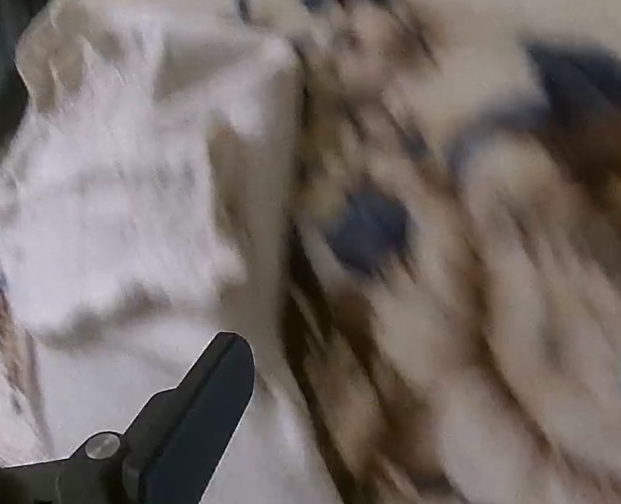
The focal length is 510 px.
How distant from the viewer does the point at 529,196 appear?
0.189 metres

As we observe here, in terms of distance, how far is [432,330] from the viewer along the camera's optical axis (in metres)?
0.226

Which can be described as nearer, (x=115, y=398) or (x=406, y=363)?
(x=406, y=363)

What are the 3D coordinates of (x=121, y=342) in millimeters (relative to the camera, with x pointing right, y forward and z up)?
(-152, 382, -72)

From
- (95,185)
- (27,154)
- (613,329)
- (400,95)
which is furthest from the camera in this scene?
(27,154)

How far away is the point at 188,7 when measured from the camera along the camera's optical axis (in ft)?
1.033

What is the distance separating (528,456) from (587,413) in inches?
1.42

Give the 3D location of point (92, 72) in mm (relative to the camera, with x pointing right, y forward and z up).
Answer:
(-194, 390, 143)

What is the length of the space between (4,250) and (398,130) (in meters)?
0.554

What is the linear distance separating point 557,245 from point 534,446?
9.2cm

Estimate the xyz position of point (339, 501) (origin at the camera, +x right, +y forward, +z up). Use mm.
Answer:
(9, 266, -141)

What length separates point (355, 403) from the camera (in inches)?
10.26

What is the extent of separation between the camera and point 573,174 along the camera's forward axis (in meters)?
0.175

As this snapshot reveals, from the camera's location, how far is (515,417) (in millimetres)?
203

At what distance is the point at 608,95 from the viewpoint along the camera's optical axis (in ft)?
0.530

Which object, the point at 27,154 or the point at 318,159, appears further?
the point at 27,154

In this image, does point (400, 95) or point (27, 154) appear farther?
point (27, 154)

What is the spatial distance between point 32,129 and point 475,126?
1.578ft

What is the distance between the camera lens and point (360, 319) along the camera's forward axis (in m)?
0.252

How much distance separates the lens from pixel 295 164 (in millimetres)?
262

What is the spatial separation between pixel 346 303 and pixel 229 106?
4.63 inches

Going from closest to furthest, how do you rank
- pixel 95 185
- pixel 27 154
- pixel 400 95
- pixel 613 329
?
1. pixel 613 329
2. pixel 400 95
3. pixel 95 185
4. pixel 27 154

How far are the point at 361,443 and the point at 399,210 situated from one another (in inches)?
5.04
